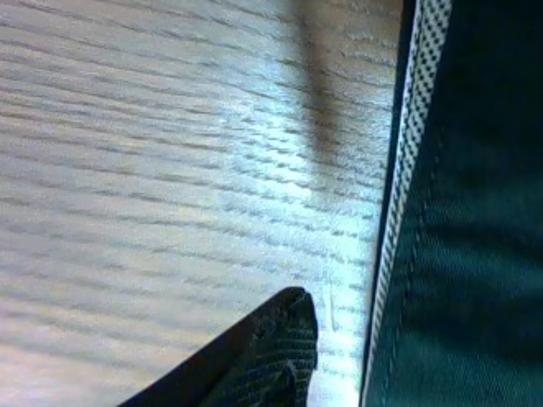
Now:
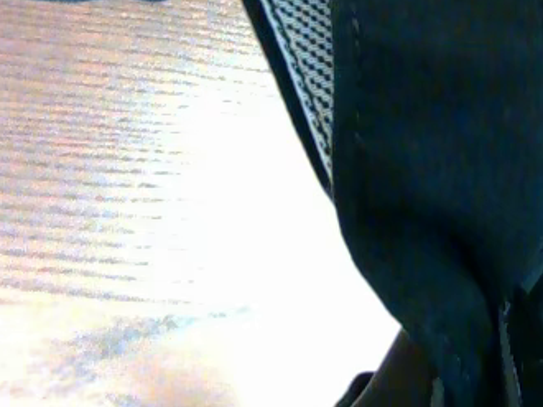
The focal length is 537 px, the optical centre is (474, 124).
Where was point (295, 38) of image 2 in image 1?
moved
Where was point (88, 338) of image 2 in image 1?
out of view
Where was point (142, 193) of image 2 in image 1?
[137, 208]
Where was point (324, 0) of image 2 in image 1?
moved
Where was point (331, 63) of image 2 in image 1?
moved
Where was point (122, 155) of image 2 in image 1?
[102, 141]
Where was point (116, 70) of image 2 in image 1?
out of view
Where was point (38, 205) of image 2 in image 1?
out of view
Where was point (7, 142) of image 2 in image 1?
out of view
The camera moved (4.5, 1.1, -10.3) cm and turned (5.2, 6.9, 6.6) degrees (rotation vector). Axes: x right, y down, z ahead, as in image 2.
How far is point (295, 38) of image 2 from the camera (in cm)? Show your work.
In image 1: it moved, so can't triangulate
Depth by eye ~ 10.8 cm
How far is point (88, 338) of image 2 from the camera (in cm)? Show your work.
In image 1: out of view, so can't triangulate
Depth by eye ~ 22.1 cm
